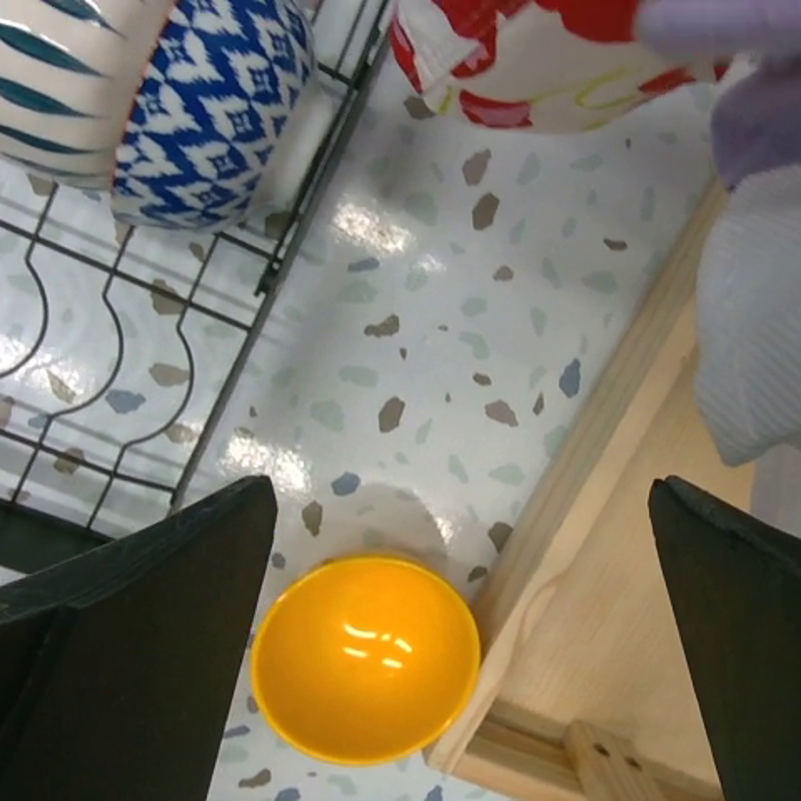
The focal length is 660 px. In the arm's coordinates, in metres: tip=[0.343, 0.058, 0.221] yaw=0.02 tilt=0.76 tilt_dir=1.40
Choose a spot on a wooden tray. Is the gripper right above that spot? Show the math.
Wooden tray: at (583, 710)
Spot straight below the gripper: (395, 393)
Error right in the picture ≈ 0.113 m
Error up in the picture ≈ -0.200 m
Picture right, in the arm's axes = (cos(yaw), sin(yaw)) = (cos(0.02), sin(0.02)) = (1.000, 0.020)
Picture up, in the arm's axes = (-sin(yaw), cos(yaw)) = (-0.020, 1.000)
Move = error right · picture right + error up · picture up = 0.113 · (1.000, 0.020) + (-0.200) · (-0.020, 1.000) = (0.117, -0.198) m
Target = tip + move = (0.343, 0.058) + (0.117, -0.198) = (0.460, -0.140) m
Distance to move = √(0.117² + (-0.198)²) = 0.230 m
Lined up (within 0.02 m)? 0.230 ≥ 0.02, so no
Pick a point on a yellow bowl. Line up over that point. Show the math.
Yellow bowl: at (364, 649)
Spot straight below the gripper: (395, 393)
Error right in the picture ≈ -0.020 m
Error up in the picture ≈ -0.137 m
Picture right, in the arm's axes = (cos(yaw), sin(yaw)) = (cos(0.02), sin(0.02)) = (1.000, 0.020)
Picture up, in the arm's axes = (-sin(yaw), cos(yaw)) = (-0.020, 1.000)
Move = error right · picture right + error up · picture up = -0.020 · (1.000, 0.020) + (-0.137) · (-0.020, 1.000) = (-0.017, -0.137) m
Target = tip + move = (0.343, 0.058) + (-0.017, -0.137) = (0.326, -0.079) m
Distance to move = √((-0.017)² + (-0.137)²) = 0.138 m
Lined up already (within 0.02 m)? 0.138 ≥ 0.02, so no
